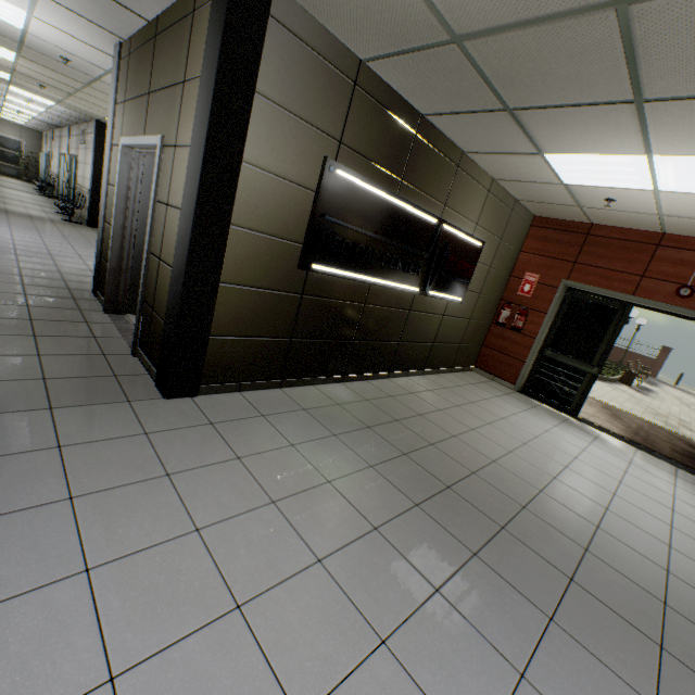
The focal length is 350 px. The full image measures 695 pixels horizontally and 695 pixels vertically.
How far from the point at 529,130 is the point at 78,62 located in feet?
22.9

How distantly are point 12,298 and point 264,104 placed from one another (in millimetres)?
4003

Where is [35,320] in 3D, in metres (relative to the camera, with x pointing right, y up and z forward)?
(-3.46, 0.29, 3.85)

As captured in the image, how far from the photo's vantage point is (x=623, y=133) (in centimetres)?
303

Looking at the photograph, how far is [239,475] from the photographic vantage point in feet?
8.05

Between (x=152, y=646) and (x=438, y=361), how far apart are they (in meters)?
5.62

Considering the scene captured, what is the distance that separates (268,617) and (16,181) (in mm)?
29333

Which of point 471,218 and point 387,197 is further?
point 471,218

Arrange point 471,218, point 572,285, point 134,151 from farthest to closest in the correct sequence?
point 572,285 > point 471,218 > point 134,151

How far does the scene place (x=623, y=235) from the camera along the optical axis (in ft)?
18.9

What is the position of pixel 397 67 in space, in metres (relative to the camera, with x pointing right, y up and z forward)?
(0.44, 2.46, 3.06)

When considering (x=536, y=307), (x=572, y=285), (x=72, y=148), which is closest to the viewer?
(x=572, y=285)

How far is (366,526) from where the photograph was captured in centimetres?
234

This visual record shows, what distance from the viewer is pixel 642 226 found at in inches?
213

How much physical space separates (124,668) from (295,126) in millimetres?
3538

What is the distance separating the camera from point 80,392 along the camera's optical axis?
9.34 feet

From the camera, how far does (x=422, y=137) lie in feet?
13.1

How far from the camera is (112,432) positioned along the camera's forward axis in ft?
8.20

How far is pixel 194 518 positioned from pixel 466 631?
160 cm

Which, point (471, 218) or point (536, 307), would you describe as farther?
point (536, 307)

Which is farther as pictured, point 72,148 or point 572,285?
point 72,148

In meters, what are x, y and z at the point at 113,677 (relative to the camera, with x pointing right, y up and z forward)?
(-0.86, -1.21, 1.27)

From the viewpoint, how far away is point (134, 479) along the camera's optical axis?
2.16 m
